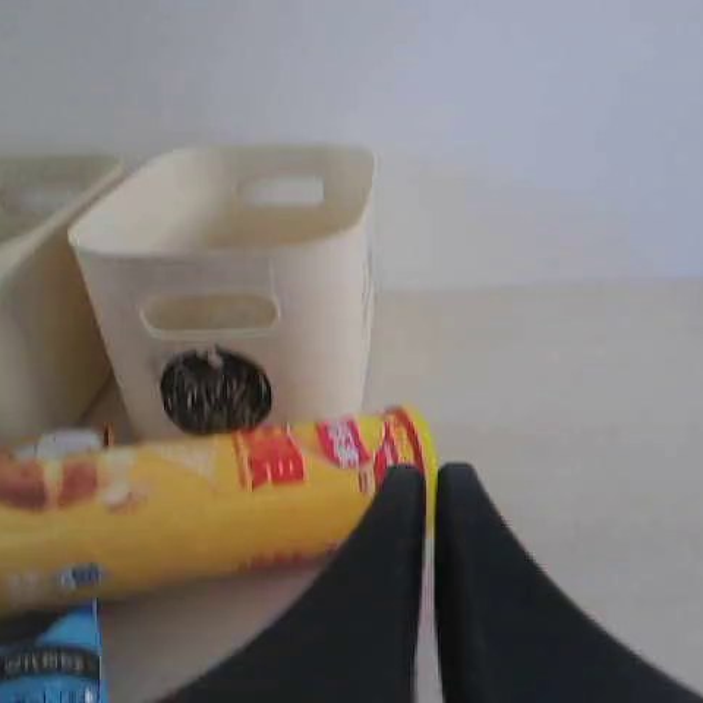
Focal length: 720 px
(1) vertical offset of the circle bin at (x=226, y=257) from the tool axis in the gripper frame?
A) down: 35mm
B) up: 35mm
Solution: A
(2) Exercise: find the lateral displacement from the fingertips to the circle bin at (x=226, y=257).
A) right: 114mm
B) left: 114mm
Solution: B
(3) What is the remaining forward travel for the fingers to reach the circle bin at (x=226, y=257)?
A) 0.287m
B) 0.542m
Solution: A
